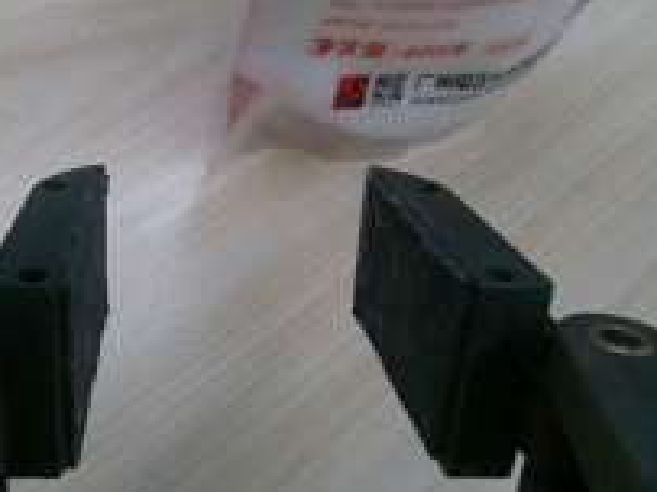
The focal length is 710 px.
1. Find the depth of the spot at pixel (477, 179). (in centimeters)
Estimated at 19.8 cm.
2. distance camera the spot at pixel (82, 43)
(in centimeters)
Close to 18.6 cm.
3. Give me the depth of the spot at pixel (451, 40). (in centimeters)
Around 16.4 cm.
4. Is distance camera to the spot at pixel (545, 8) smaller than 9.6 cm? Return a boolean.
false
